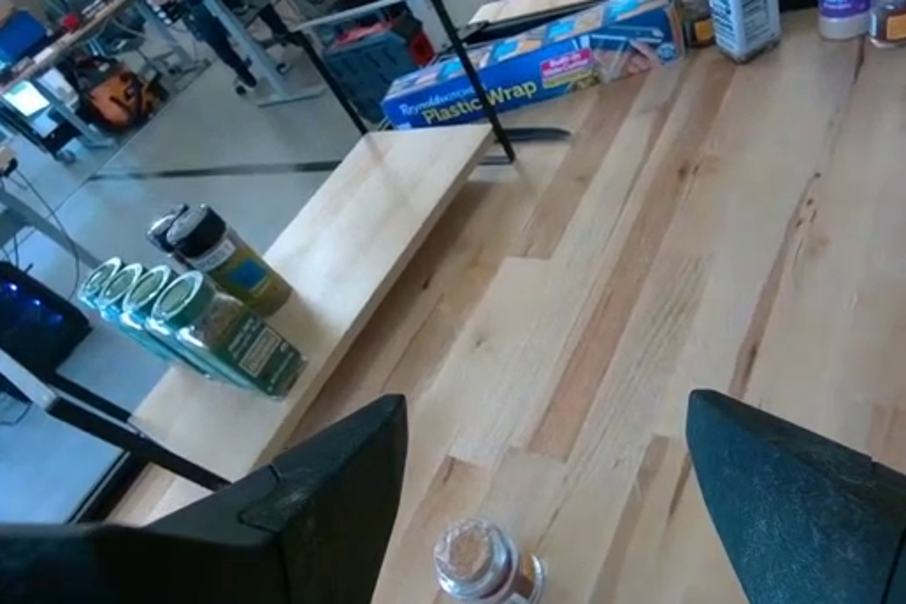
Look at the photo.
After flipping this image so top swaps with bottom, is the green lid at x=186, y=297 on the right or left?
left
If the image is split into two equal columns numbered 0 and 1 from the left, which holds the green lid, column 1 or column 0?
column 0
